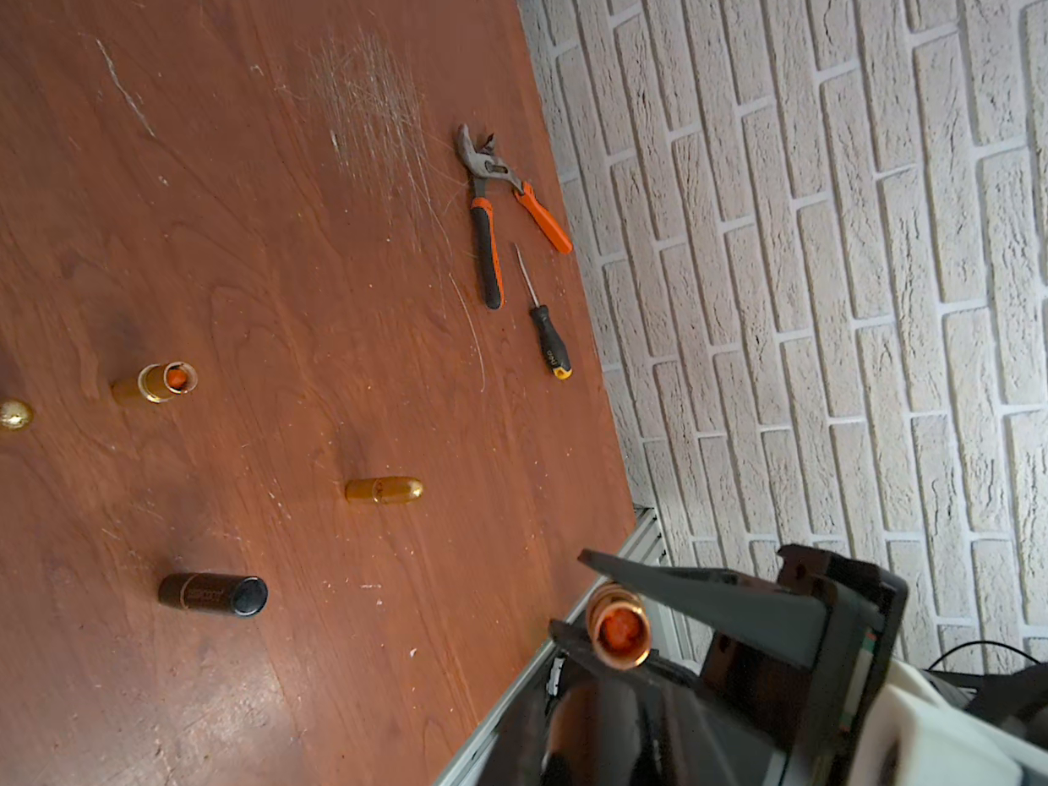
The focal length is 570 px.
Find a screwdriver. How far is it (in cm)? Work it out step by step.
Position in the image: (554, 351)
Opposite edges: (519, 262), (565, 378)
Span in the image = sqrt((565 - 519)**2 + (378 - 262)**2) = 125 px
True span ~ 14.0 cm
Distance from the camera = focal length * true span / span in the image = 570 * 14.0 / 125 = 63.8 cm
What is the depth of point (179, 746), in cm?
33.4
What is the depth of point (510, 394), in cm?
62.7
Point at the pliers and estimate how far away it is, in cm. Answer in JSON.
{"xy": [486, 167], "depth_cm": 61.7}
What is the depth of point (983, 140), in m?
0.59
